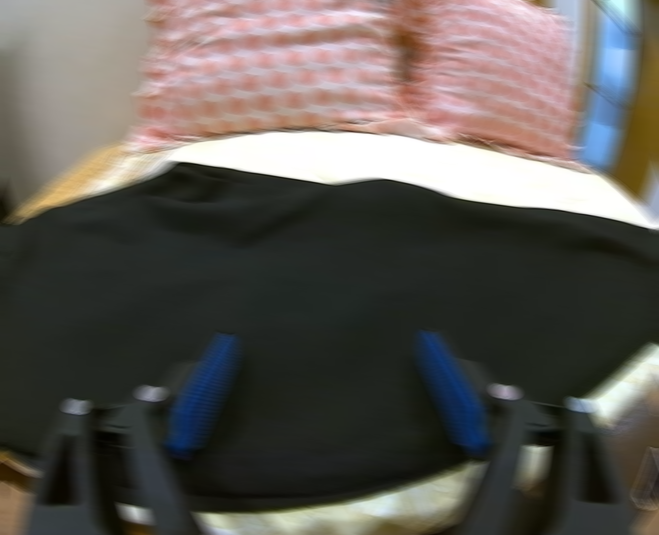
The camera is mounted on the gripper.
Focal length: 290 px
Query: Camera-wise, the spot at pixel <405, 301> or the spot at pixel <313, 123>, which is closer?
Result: The spot at pixel <405, 301>, I think.
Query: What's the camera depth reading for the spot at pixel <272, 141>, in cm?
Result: It's about 37.5 cm away.
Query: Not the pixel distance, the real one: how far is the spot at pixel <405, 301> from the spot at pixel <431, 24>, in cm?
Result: Just about 53.3 cm.
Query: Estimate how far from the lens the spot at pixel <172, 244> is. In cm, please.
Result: Roughly 18.2 cm from the viewpoint.
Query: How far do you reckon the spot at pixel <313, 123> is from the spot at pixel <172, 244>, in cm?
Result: The distance is about 31.9 cm.
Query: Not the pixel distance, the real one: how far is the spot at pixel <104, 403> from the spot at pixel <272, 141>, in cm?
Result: ~37.1 cm
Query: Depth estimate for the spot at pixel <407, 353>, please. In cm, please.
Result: Close to 13.0 cm.
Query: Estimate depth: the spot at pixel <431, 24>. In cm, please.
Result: Maybe 37.0 cm.
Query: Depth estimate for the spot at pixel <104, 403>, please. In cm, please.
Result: Close to 9.4 cm.
